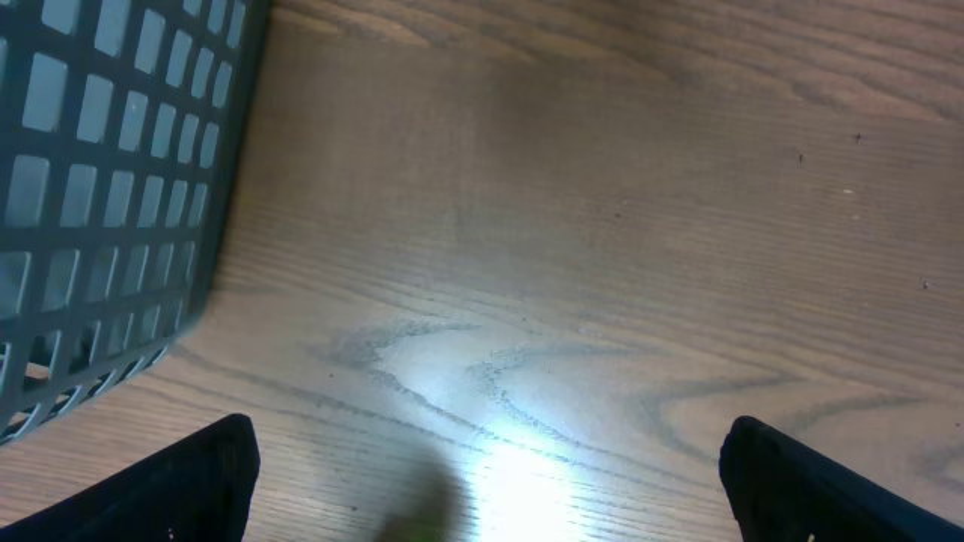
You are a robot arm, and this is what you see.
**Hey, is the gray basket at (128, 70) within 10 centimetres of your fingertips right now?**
No

